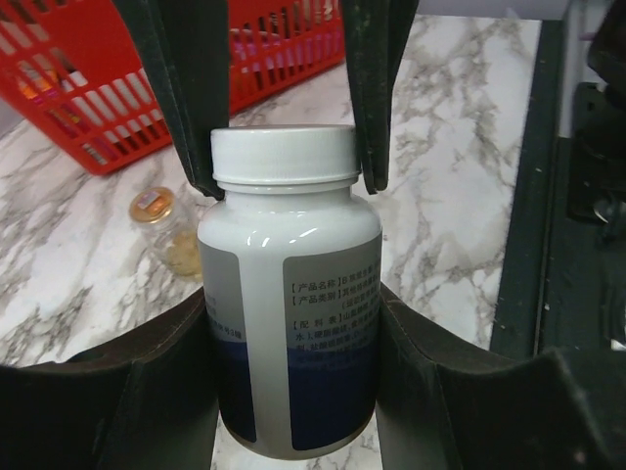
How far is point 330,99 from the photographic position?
1.650ft

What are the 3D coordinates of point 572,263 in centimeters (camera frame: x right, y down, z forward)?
(22.5, 2.1, 33.2)

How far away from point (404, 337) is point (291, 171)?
45 mm

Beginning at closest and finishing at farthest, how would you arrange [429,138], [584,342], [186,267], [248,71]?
[584,342]
[186,267]
[429,138]
[248,71]

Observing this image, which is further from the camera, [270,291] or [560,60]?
[560,60]

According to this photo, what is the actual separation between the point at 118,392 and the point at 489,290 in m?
0.32

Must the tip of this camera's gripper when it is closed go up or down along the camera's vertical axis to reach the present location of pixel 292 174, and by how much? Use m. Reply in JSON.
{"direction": "up", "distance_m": 0.033}

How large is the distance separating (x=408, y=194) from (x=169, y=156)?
0.30 m

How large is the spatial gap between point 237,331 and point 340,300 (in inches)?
1.03

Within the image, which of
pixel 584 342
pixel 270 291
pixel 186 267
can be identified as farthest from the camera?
pixel 186 267

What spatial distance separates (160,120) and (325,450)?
0.46 m

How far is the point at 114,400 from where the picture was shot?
6.3 cm

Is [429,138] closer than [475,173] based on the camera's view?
No

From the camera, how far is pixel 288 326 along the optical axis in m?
0.09

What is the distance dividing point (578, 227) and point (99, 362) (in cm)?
39.9

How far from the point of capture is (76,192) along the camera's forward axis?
473 millimetres

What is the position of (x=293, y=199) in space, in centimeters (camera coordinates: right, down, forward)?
(-0.5, -0.9, 8.6)

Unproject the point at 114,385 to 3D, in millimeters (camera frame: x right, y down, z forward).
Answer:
(-33, 24, 63)

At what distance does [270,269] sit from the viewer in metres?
0.08

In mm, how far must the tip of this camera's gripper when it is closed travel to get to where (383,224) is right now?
246

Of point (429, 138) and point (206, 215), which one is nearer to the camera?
point (206, 215)

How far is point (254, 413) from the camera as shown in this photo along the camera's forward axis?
0.323ft

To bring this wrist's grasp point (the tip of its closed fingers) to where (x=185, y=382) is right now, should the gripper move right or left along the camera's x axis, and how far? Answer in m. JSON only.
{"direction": "left", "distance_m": 0.026}

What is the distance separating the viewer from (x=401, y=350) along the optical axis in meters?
0.09

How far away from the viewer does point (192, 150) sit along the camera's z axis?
9.4 cm

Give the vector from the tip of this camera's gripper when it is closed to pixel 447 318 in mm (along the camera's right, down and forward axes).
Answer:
(117, 47, 171)

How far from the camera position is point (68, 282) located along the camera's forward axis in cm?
39.8
